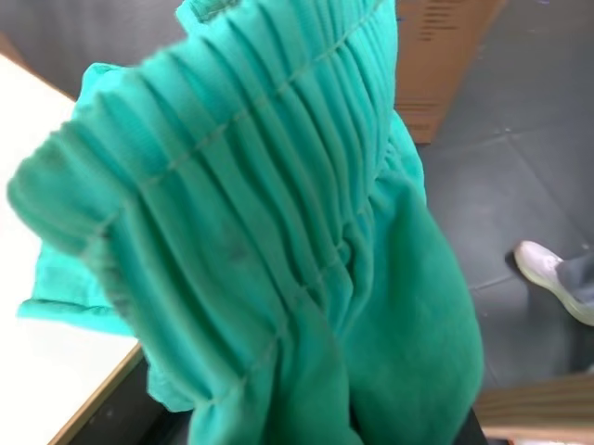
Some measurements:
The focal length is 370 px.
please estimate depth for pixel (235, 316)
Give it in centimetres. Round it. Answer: 6 centimetres
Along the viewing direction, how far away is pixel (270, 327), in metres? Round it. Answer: 0.07 metres
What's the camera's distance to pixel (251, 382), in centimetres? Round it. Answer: 6 centimetres
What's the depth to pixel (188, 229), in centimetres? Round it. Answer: 6 centimetres
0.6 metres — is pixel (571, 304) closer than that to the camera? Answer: no
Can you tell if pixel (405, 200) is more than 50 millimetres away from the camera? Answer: yes
